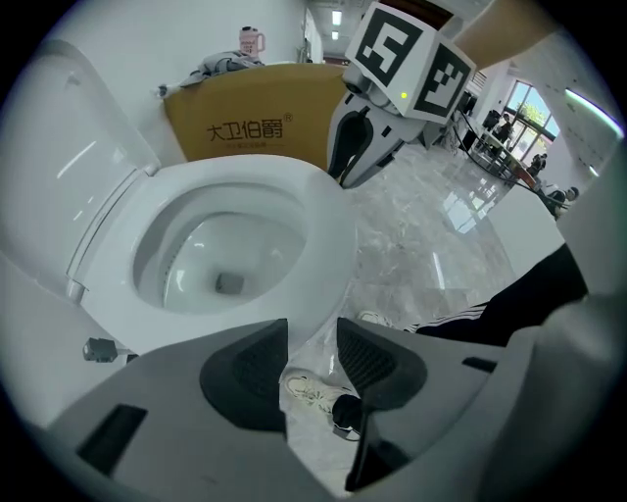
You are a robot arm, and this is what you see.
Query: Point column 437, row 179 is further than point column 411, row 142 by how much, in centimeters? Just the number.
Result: 107.7
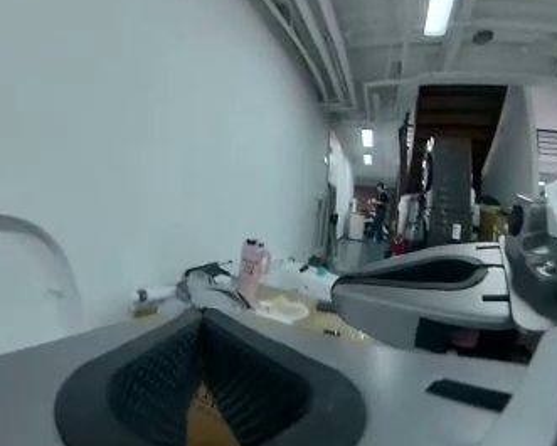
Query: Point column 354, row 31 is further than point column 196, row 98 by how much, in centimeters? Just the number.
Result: 125.2
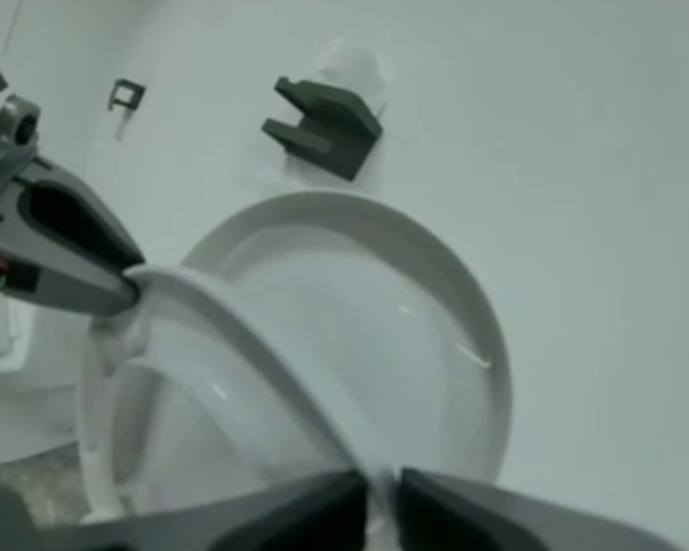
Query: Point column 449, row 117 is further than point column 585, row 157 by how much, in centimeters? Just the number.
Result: 9.4
